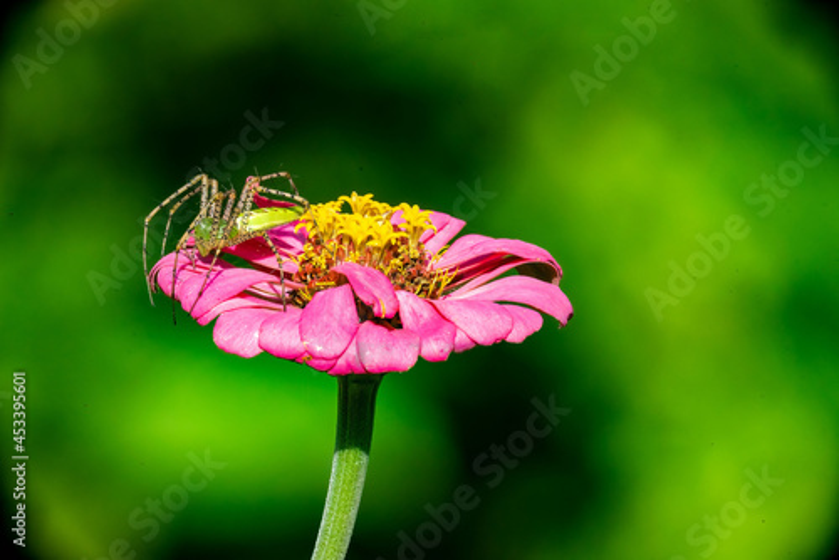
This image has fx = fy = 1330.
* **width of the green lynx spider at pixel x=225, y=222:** 2.3 centimetres.
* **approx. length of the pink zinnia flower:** 5.6 centimetres.
